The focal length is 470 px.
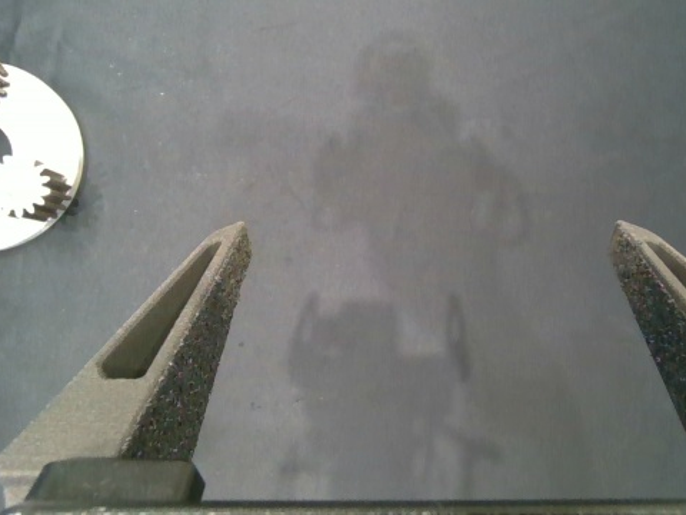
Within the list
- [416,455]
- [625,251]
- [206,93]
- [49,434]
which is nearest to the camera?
[49,434]

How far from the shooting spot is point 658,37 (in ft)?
1.17

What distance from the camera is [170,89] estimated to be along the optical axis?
1.188 feet

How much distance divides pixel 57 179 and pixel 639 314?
365mm

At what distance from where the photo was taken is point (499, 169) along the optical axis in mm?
352

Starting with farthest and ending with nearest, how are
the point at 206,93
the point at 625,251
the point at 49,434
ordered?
the point at 206,93 > the point at 625,251 > the point at 49,434

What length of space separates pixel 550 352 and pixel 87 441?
33.8 cm

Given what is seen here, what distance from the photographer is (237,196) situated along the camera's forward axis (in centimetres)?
35.6

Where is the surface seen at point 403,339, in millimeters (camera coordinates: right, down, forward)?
(46, 62, 346)

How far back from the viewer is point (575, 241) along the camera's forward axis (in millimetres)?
347

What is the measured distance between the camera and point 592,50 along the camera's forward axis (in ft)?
1.17

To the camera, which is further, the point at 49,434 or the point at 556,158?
the point at 556,158

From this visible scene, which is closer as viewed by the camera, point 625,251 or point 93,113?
point 625,251

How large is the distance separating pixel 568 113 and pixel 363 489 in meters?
0.33

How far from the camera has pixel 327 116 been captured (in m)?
0.36

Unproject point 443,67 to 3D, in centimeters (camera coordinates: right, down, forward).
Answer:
(8.0, -14.9, 35.9)

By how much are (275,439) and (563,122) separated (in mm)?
329

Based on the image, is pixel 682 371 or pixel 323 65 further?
pixel 323 65

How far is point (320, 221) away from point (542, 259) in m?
0.17

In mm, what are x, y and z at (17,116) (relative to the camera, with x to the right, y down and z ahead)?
(-233, -101, 355)

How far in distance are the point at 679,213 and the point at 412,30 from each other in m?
0.26

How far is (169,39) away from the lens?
0.36 metres

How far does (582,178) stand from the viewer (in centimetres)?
35.0
